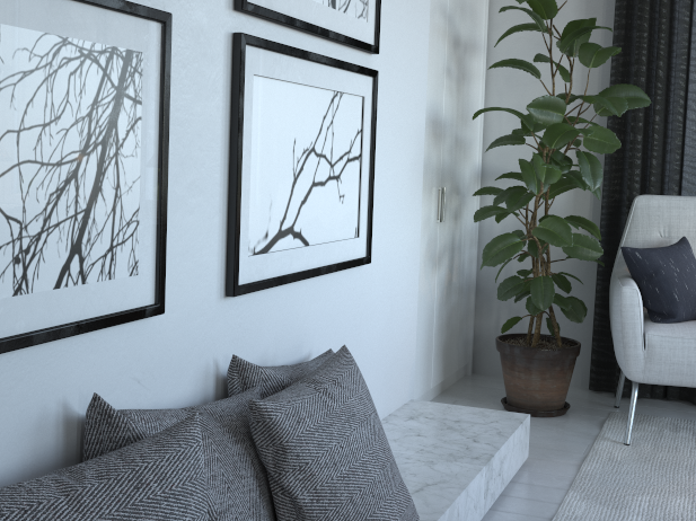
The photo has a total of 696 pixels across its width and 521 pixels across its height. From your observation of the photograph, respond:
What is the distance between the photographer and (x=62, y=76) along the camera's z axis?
1457 millimetres

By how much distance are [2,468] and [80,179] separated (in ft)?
1.42

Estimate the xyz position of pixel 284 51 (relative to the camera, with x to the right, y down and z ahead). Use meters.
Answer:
(-0.14, -0.45, 2.13)

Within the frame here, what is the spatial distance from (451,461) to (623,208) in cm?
180

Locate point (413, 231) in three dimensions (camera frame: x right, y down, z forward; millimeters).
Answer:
(205, -91, 3129)

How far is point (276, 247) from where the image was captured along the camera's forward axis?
2.17 meters

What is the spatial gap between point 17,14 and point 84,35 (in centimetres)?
15

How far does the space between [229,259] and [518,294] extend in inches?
78.3

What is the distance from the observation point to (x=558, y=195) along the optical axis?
4.18 meters

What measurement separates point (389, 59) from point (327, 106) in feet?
1.67

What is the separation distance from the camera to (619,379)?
3.81 metres

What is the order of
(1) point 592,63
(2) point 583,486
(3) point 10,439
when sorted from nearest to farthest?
(3) point 10,439
(2) point 583,486
(1) point 592,63

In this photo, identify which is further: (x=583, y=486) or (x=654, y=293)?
(x=654, y=293)

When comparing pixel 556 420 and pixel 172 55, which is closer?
pixel 172 55

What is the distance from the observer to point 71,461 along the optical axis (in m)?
1.58

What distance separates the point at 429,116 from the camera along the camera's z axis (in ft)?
11.6

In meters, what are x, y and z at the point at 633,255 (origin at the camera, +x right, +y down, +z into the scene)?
(1.00, -0.02, 3.48)

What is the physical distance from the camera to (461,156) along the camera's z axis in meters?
4.00

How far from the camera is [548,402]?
12.0 ft

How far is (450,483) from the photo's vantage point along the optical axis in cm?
241

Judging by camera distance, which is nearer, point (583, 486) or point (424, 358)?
point (583, 486)

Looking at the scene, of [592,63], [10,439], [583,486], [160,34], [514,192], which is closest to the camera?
[10,439]

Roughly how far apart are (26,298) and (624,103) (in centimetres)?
226
